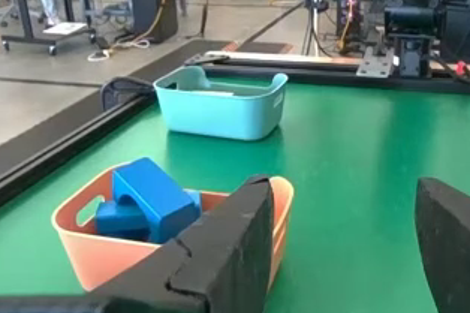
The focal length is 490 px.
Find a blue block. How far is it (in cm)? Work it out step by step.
Position in the image: (120, 217)
Opposite edges: (95, 215), (147, 221)
Size in the image = sqrt((147 - 95)^2 + (221 - 215)^2) = 52 px
Actual size ≈ 3.6 cm
Distance from the camera = focal length * actual size / size in the image = 490 * 3.6 / 52 = 33.9 cm
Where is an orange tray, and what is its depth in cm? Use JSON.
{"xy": [104, 256], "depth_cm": 31.1}
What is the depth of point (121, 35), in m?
3.731
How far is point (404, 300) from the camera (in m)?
0.297
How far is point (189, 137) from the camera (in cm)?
52.6
